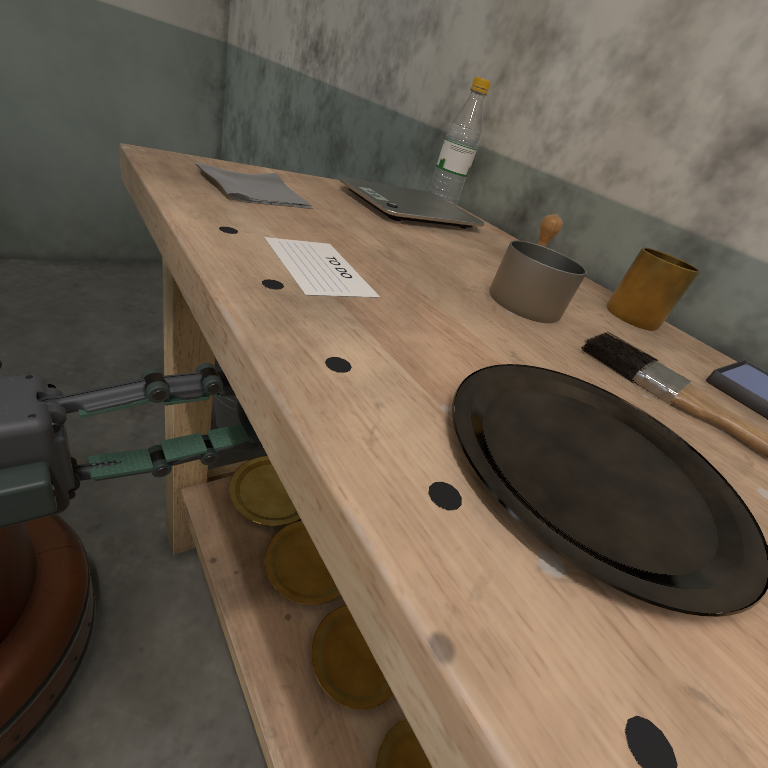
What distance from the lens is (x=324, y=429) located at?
0.240 meters

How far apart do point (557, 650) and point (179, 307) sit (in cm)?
66.6

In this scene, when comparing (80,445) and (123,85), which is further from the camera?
(123,85)

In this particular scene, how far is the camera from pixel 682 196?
0.596 m

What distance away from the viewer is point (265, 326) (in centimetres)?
31.0

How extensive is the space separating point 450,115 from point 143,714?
1.324m

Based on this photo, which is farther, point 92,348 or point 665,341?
point 92,348

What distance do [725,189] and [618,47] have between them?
276mm

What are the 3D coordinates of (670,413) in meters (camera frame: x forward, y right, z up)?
(0.383, 0.257, -0.026)

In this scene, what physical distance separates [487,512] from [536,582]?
4.0 cm

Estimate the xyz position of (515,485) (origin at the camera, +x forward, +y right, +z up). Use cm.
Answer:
(23.9, 7.4, -5.7)

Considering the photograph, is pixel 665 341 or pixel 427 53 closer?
pixel 665 341

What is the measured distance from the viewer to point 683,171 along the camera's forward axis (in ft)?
1.939

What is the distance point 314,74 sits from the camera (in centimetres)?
130.1

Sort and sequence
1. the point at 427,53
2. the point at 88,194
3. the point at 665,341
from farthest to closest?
the point at 88,194
the point at 427,53
the point at 665,341

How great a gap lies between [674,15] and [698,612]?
0.755 meters

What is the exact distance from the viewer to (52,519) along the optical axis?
2.752 ft

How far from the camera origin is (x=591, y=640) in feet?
0.597

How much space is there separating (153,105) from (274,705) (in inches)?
85.58

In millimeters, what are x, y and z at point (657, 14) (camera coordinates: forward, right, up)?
(591, 379, 512)

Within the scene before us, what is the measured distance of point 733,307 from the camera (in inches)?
22.32

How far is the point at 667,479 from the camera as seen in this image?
0.287 meters

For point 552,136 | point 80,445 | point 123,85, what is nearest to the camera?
point 552,136
